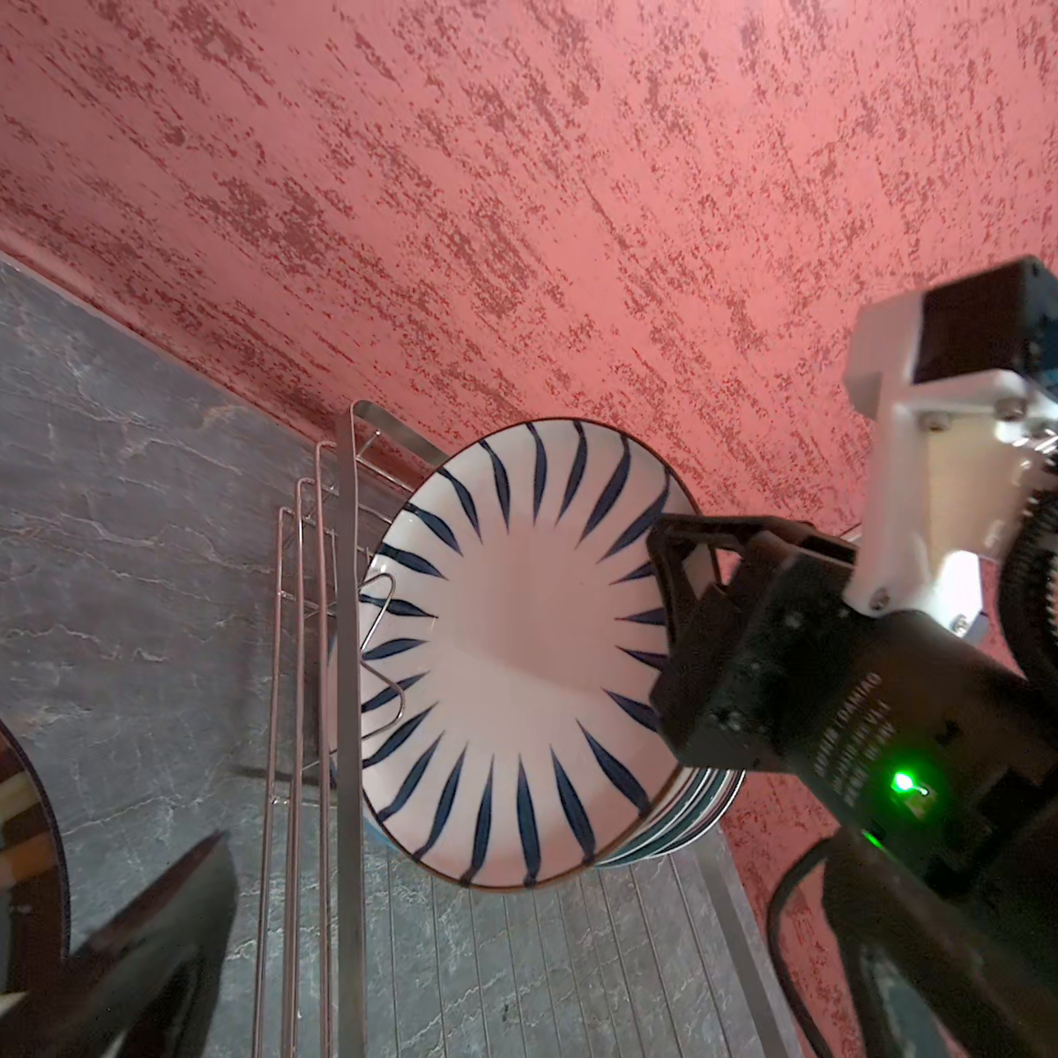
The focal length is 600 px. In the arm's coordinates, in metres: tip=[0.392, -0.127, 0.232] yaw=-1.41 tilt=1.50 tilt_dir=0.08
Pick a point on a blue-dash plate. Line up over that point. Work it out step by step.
Blue-dash plate: at (522, 765)
Spot straight below the gripper: below the image
Error right in the image ~ 0.105 m
Error up in the image ~ 0.120 m
Image right, in the arm's axes = (cos(yaw), sin(yaw)) = (cos(-1.41), sin(-1.41)) = (0.160, -0.987)
Image up, in the arm's axes = (-sin(yaw), cos(yaw)) = (0.987, 0.160)
Move = error right * image right + error up * image up = 0.105 * (0.160, -0.987) + 0.120 * (0.987, 0.160) = (0.135, -0.084) m
Goal = tip + move = (0.392, -0.127) + (0.135, -0.084) = (0.527, -0.211) m
Distance to move = sqrt(0.135**2 + (-0.084)**2) = 0.159 m
Lined up to begin with (within 0.02 m)? 0.159 >= 0.02, so no
